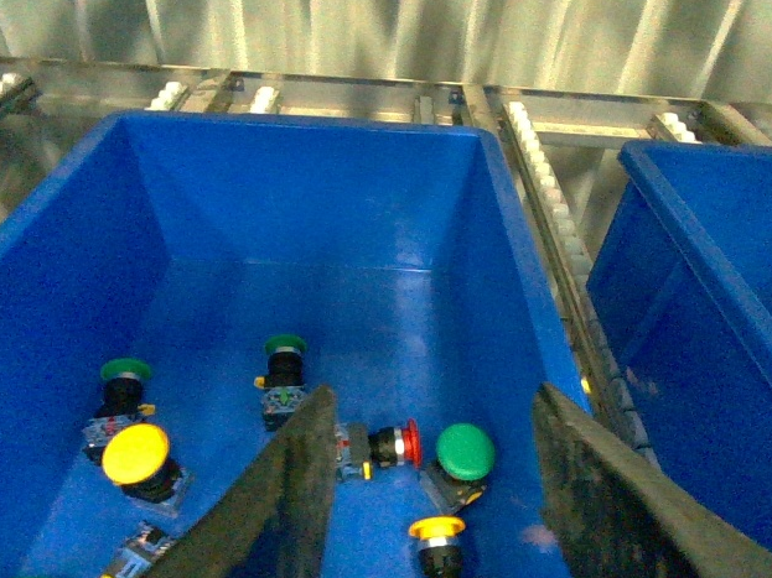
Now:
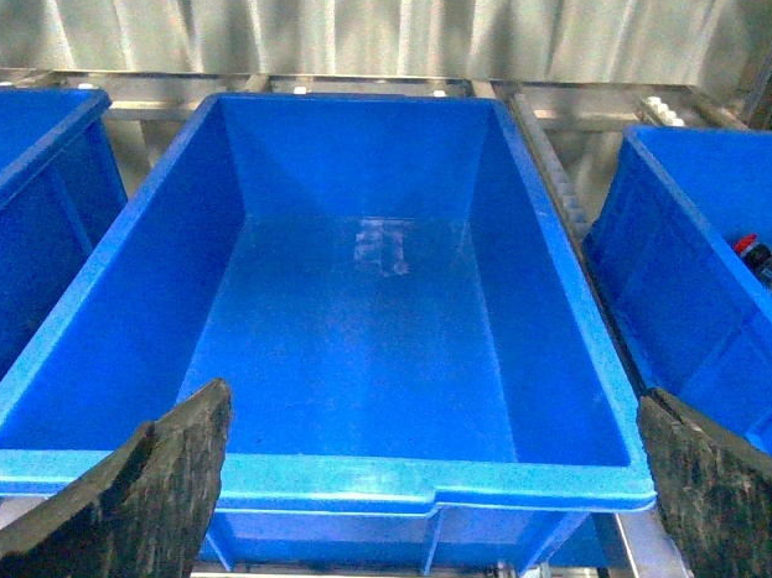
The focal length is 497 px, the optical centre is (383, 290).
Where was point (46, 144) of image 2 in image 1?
out of view
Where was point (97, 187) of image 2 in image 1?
out of view
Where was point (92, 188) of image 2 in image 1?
out of view
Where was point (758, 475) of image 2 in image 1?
on the gripper
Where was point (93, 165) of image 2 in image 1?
out of view
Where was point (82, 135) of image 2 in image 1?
out of view
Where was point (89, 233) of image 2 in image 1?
out of view
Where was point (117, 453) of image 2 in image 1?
on the gripper
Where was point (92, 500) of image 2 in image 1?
on the gripper
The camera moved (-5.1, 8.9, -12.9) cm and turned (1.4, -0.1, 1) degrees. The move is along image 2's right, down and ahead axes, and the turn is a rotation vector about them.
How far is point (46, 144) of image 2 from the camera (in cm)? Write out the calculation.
Same point in image 1: out of view, so can't triangulate
Depth ≈ 47.0 cm
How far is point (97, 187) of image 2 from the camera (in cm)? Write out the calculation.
Same point in image 1: out of view, so can't triangulate
Depth ≈ 58.1 cm
